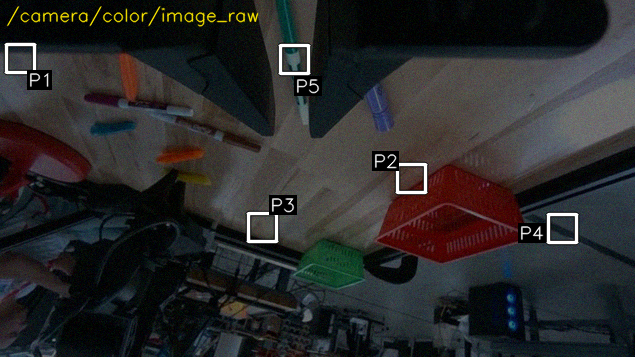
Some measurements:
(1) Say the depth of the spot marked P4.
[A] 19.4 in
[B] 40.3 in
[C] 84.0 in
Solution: [C] 84.0 in
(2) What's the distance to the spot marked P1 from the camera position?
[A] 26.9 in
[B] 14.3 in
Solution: [B] 14.3 in
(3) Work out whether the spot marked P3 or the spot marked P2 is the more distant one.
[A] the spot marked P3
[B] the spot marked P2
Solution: [A] the spot marked P3
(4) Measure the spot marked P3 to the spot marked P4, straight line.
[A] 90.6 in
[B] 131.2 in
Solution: [A] 90.6 in
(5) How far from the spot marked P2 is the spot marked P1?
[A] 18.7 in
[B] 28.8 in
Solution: [A] 18.7 in
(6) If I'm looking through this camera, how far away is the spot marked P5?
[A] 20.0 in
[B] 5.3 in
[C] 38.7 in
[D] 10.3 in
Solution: [D] 10.3 in
